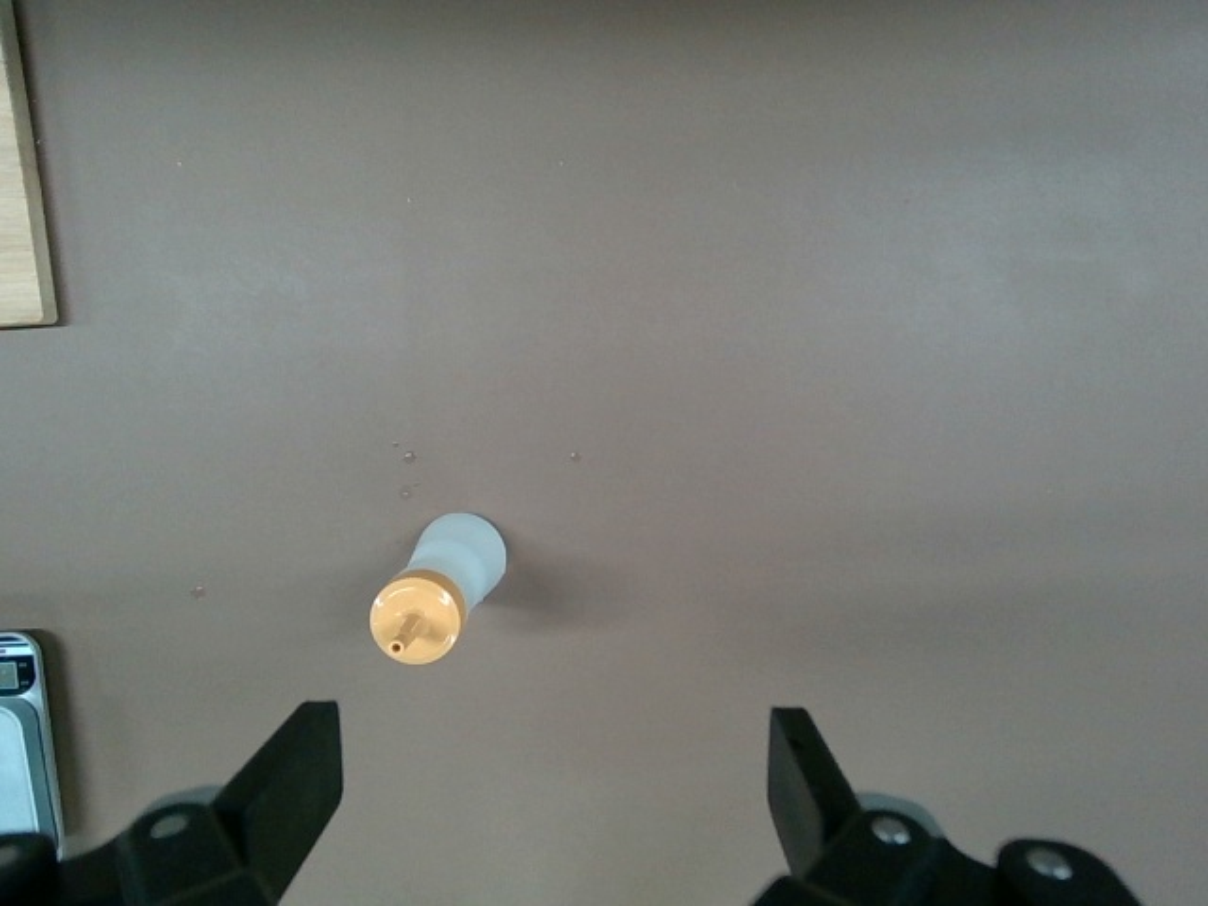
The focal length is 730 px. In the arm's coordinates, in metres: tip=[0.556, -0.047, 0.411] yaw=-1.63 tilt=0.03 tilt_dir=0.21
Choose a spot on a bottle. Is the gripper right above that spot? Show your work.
Bottle: at (440, 591)
Going straight down, the gripper lands at: (595, 488)
Error right in the picture ≈ -0.088 m
Error up in the picture ≈ -0.039 m
Picture right, in the arm's axes = (cos(yaw), sin(yaw)) = (cos(-1.63), sin(-1.63)) = (-0.059, -0.998)
Picture up, in the arm's axes = (-sin(yaw), cos(yaw)) = (0.998, -0.059)
Move = error right × picture right + error up × picture up = -0.088 × (-0.059, -0.998) + (-0.039) × (0.998, -0.059) = (-0.034, 0.090) m
Goal = tip + move = (0.556, -0.047) + (-0.034, 0.090) = (0.522, 0.043) m
Distance to move = √((-0.034)² + 0.090²) = 0.096 m
Lined up (within 0.02 m)? 0.096 ≥ 0.02, so no
